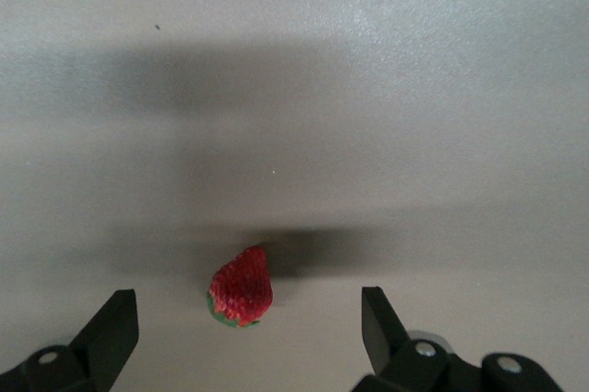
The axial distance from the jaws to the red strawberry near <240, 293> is 1.2 centimetres.
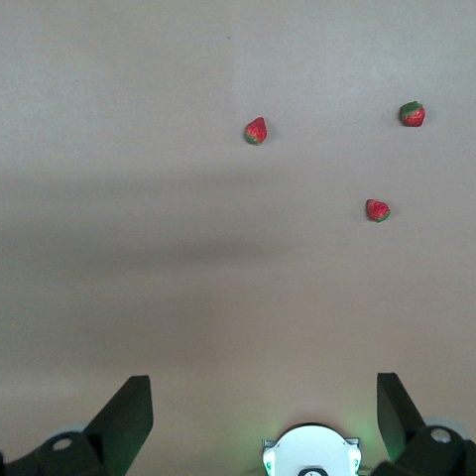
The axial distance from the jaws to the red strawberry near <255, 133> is 40.6 centimetres.
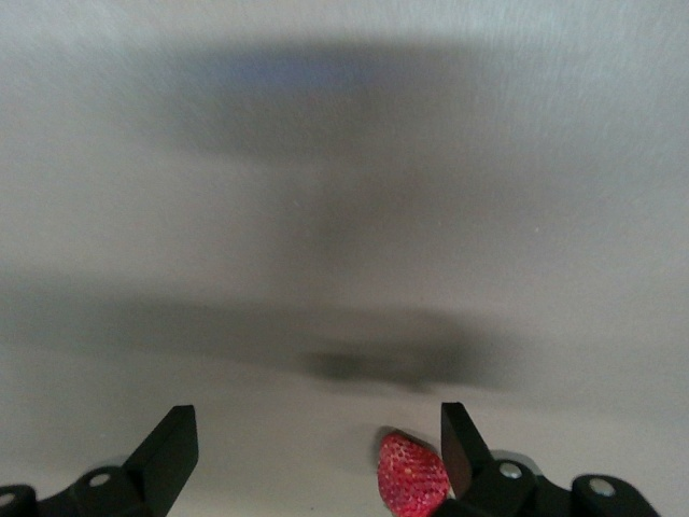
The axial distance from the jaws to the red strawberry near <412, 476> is 1.4 centimetres.
